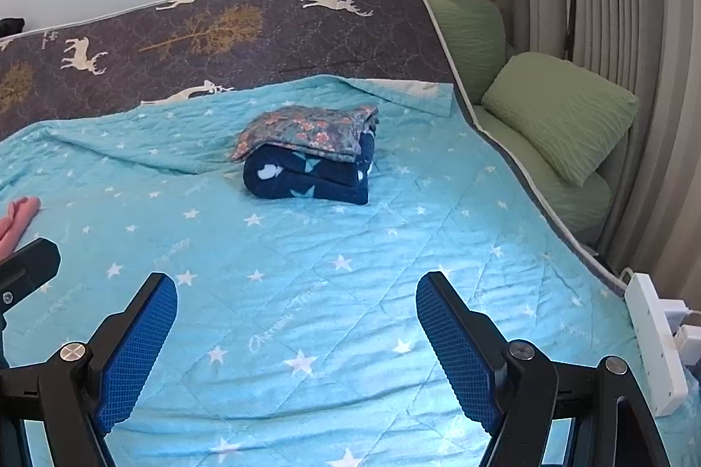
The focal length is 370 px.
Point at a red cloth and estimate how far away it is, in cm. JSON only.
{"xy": [3, 234], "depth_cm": 54.5}
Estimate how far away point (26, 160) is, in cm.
94.9
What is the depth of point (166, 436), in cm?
23.3
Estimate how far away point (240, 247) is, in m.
0.469
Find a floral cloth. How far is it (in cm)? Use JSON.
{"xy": [325, 133], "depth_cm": 55.5}
